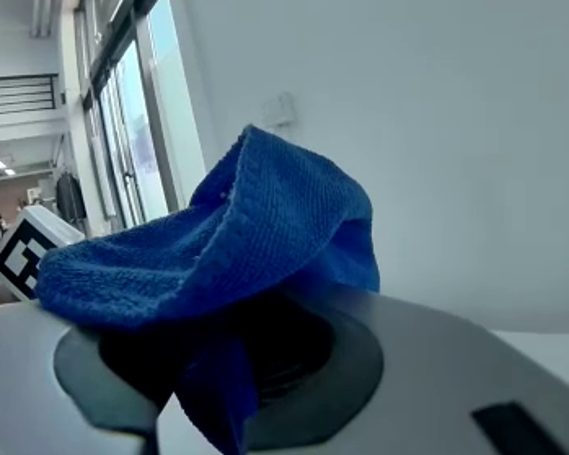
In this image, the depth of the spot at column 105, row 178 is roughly 9.1 feet.
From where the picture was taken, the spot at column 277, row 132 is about 2.1 feet away.
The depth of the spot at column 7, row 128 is 7.5 feet.
